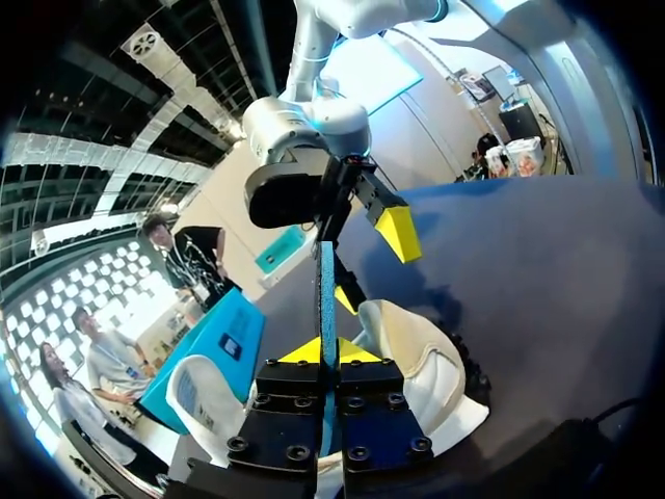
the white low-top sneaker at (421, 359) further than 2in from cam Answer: Yes.
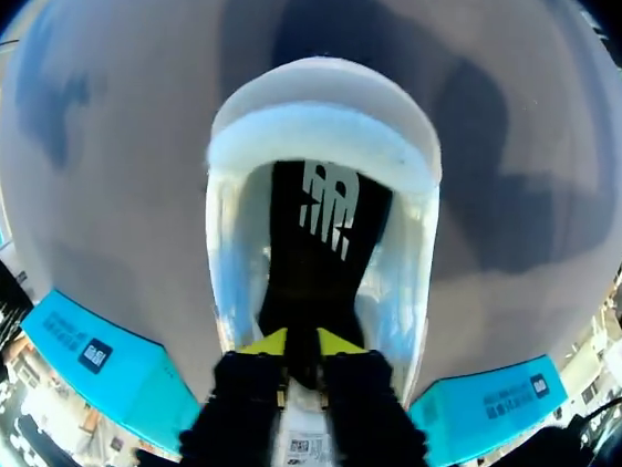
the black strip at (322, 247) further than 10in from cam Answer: No.
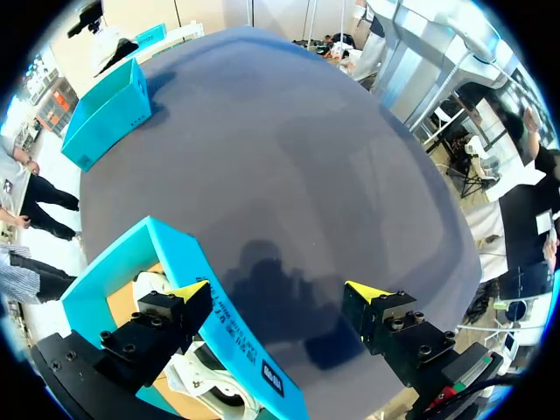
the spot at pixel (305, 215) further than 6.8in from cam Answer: Yes.
